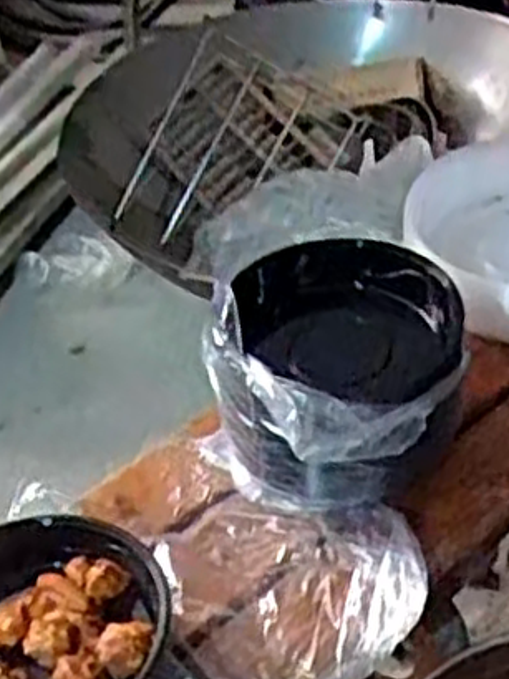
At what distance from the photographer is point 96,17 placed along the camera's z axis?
233.6 cm

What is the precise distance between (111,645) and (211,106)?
1204 mm

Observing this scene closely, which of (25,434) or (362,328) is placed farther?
(25,434)

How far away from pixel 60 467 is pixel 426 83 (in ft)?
2.958

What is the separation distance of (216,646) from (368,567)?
13.9 centimetres

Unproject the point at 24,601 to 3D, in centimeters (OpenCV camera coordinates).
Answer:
(-17.2, 19.6, 78.0)

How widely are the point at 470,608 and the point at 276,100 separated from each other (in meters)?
0.859

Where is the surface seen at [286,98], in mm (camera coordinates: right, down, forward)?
(52, -371, 1696)

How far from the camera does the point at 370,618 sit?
31.38 inches

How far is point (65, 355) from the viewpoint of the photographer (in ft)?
5.797

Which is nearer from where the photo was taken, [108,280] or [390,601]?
[390,601]

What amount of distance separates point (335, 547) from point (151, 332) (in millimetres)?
946

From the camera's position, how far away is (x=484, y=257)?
1.066 metres

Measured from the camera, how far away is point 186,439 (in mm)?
968

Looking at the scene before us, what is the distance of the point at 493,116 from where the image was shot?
189.8 cm

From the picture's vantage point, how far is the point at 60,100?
215.6cm

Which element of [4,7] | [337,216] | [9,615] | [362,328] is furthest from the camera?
[4,7]

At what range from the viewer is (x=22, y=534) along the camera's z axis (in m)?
0.808

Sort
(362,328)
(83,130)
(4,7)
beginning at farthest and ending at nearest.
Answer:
1. (4,7)
2. (83,130)
3. (362,328)

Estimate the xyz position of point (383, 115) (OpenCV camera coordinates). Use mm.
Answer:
(209, -356, 1724)

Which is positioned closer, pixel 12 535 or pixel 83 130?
pixel 12 535

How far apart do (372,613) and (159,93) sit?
1155 millimetres

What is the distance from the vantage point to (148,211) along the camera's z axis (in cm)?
174.3
